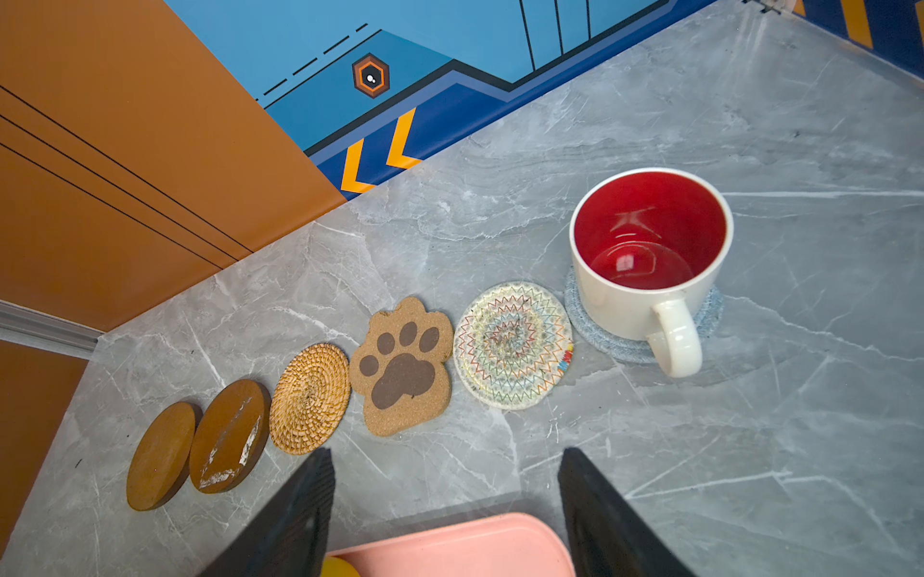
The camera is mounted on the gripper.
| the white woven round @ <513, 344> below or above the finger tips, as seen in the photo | above |
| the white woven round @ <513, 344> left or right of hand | right |
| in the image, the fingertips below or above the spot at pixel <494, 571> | above |
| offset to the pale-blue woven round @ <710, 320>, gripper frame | right 7.2 inches; down 1.5 inches; forward 5.0 inches |
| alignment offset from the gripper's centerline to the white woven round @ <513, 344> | right 2.2 inches; down 3.3 inches |
